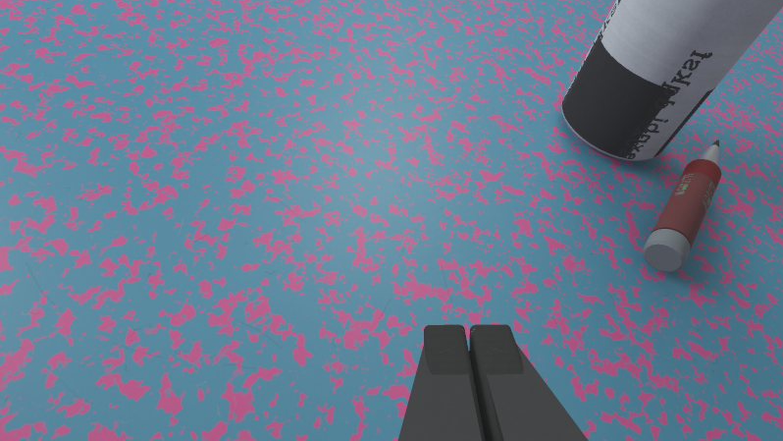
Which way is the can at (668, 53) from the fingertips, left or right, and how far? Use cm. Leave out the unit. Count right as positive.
8.4
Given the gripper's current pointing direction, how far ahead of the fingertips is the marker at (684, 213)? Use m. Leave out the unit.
0.089
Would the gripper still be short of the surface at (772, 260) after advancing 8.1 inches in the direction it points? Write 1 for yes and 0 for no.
0
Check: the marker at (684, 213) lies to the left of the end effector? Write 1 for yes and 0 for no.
0
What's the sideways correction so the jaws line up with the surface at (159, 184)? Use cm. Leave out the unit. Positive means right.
-9.9
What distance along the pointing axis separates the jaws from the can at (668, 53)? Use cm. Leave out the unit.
9.9
